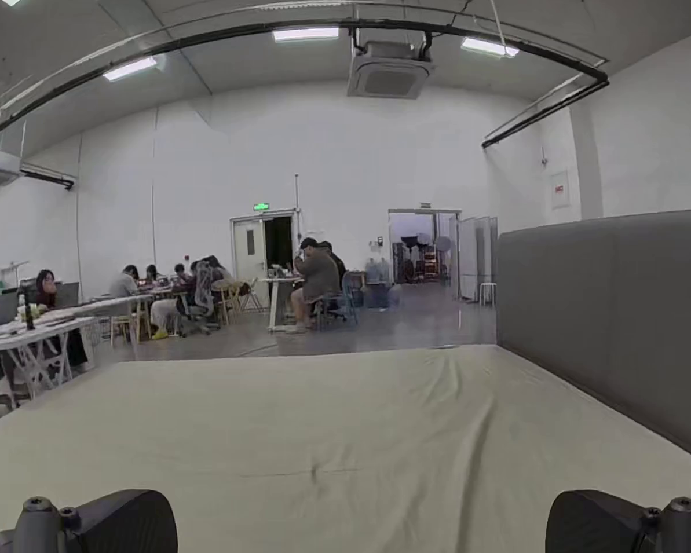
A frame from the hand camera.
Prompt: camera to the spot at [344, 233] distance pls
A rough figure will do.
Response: 7.32 meters.

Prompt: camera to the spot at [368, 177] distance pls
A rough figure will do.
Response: 7.31 meters.

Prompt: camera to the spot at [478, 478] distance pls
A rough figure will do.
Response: 0.48 meters.

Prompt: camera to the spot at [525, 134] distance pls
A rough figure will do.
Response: 7.43 meters.

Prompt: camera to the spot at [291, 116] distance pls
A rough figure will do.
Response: 7.15 meters.

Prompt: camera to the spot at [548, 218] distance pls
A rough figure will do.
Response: 7.37 meters.

